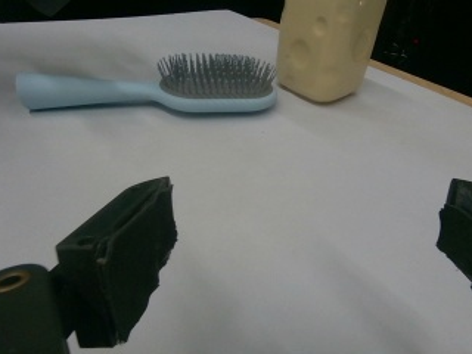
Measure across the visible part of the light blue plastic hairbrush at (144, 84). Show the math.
Actual size ≈ 21.3 cm
Endpoints: (16, 84), (270, 84)
Size in pixels = 270 − 16 = 254 px
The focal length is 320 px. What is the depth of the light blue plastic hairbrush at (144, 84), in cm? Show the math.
Depth = focal length × actual size / size in pixels = 320 × 21.3 / 254 = 26.8 cm
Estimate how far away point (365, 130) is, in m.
0.32
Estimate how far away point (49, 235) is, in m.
0.18
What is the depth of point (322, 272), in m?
0.18
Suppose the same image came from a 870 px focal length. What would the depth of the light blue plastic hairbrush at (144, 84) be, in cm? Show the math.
Depth = focal length × actual size / size in pixels = 870 × 21.3 / 254 = 73.0 cm
